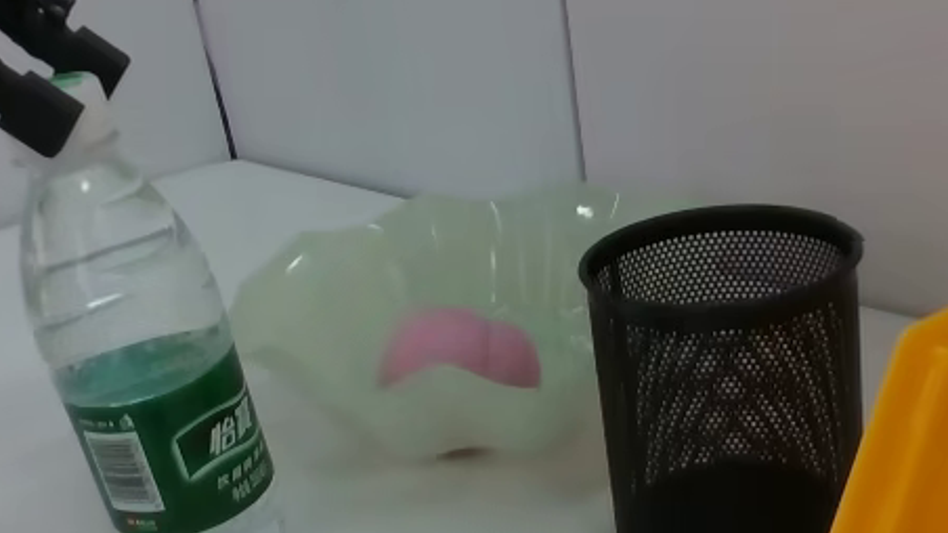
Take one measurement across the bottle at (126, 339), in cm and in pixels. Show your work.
True span ≈ 6.0 cm
Opposite edges: (52, 370), (221, 301)
Apparent span = √((221 − 52)² + (370 − 301)²) = 183 px
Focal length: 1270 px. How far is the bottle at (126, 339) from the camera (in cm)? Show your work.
Distance = focal length × true span ÷ apparent span = 1270 × 6.0 ÷ 183 = 41.6 cm
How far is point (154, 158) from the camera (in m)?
0.974
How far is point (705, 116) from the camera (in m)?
0.611
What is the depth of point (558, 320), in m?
0.594
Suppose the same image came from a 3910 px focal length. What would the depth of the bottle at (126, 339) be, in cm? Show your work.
Distance = focal length × true span ÷ apparent span = 3910 × 6.0 ÷ 183 = 128.2 cm
